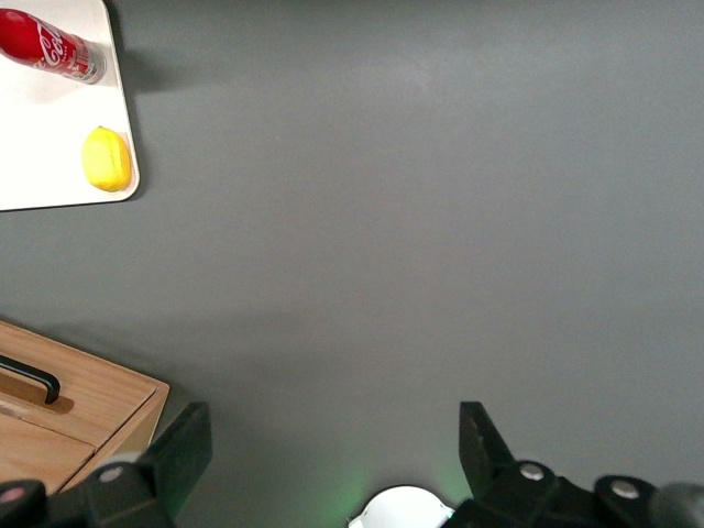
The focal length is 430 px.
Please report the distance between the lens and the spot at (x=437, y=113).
57.9 cm from the camera.
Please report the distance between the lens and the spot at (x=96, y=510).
8.4 cm from the camera.
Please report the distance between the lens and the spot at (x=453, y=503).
70.9 cm from the camera.
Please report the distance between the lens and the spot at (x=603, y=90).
57.5 cm from the camera.
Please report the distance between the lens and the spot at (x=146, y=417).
58.8 cm from the camera.
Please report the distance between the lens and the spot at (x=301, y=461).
68.8 cm from the camera.
